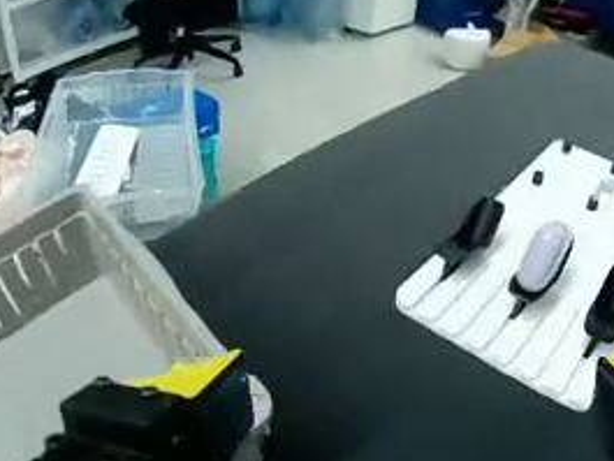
At what distance from the camera does pixel (300, 392) appear? A rough figure will do.
1 foot.

how far away is the case near (541, 260) from the camera in this shot
A rough figure will do.
1 foot.

Estimate the camera's range to pixel (107, 17). A rough figure will do.
9 feet.

